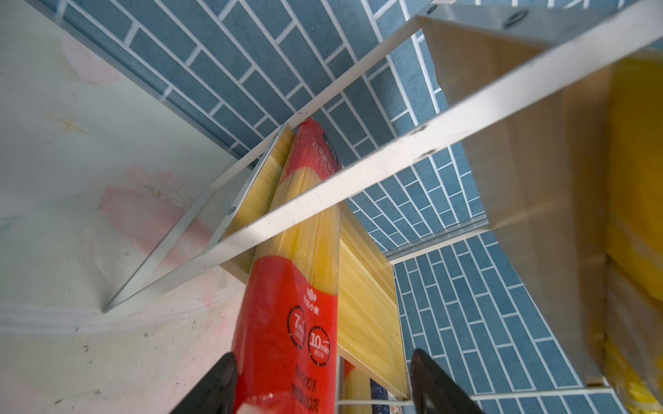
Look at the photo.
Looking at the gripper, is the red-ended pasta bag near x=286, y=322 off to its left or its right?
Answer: left
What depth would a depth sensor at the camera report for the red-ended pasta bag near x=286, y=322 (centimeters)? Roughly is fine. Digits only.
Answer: 12
